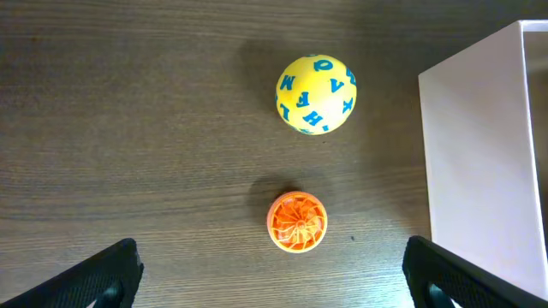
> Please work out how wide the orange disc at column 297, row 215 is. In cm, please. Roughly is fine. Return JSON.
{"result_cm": 5}
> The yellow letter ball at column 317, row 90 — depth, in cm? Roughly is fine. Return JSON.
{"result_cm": 20}
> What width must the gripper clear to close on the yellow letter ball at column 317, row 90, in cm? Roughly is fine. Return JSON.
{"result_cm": 6}
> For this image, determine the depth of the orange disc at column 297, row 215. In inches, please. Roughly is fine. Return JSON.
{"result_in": 9}
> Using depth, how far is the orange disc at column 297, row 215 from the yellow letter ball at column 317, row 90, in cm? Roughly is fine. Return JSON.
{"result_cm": 10}
